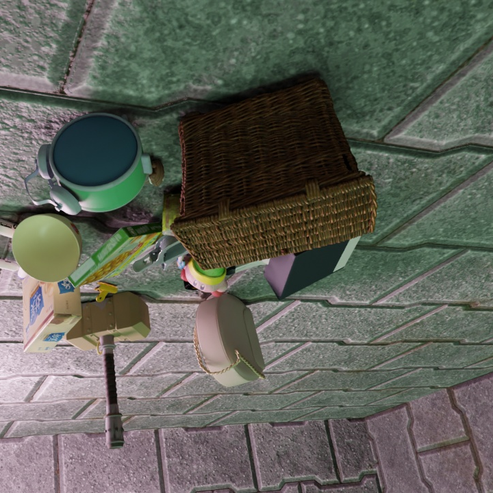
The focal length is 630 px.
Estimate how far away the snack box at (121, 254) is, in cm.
107.2
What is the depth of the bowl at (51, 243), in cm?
106.1
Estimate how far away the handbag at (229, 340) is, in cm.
148.2
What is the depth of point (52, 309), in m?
1.161
